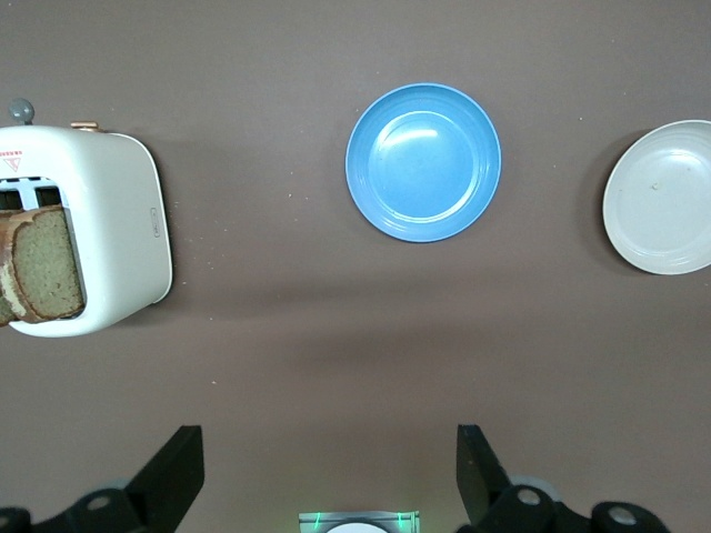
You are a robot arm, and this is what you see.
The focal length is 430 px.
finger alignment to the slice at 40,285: 29.4 cm to the left, then 2.7 cm up
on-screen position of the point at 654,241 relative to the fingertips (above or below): above
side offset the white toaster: 26.4 cm to the left
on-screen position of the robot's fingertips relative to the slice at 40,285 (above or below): below
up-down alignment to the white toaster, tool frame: 13.9 cm up
